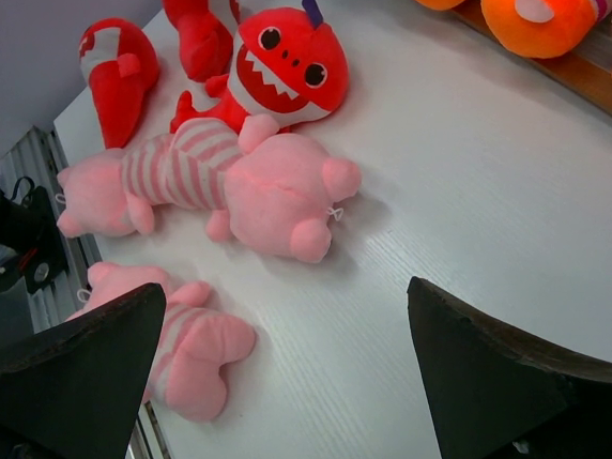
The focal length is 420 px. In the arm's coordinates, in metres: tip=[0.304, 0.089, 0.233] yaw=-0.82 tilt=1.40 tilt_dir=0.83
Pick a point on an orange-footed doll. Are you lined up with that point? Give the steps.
Orange-footed doll: at (538, 15)
Where the gripper would land, going straight down: (414, 384)
Error right in the picture ≈ 0.141 m
Error up in the picture ≈ 0.220 m
Picture right, in the arm's axes = (cos(yaw), sin(yaw)) = (cos(-0.82), sin(-0.82)) = (0.682, -0.731)
Picture up, in the arm's axes = (-sin(yaw), cos(yaw)) = (0.731, 0.682)
Move = error right · picture right + error up · picture up = 0.141 · (0.682, -0.731) + 0.220 · (0.731, 0.682) = (0.257, 0.047) m
Goal = tip + move = (0.304, 0.089) + (0.257, 0.047) = (0.561, 0.136) m
Distance to move = √(0.257² + 0.047²) = 0.261 m
Lined up (within 0.02 m)? 0.261 ≥ 0.02, so no
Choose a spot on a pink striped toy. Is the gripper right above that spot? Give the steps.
Pink striped toy: at (201, 339)
Where the gripper would land, going straight down: (414, 384)
Error right in the picture ≈ -0.157 m
Error up in the picture ≈ 0.041 m
Picture right, in the arm's axes = (cos(yaw), sin(yaw)) = (cos(-0.82), sin(-0.82)) = (0.682, -0.731)
Picture up, in the arm's axes = (-sin(yaw), cos(yaw)) = (0.731, 0.682)
Move = error right · picture right + error up · picture up = -0.157 · (0.682, -0.731) + 0.041 · (0.731, 0.682) = (-0.077, 0.143) m
Goal = tip + move = (0.304, 0.089) + (-0.077, 0.143) = (0.227, 0.232) m
Distance to move = √((-0.077)² + 0.143²) = 0.162 m
Lined up (within 0.02 m)? 0.162 ≥ 0.02, so no
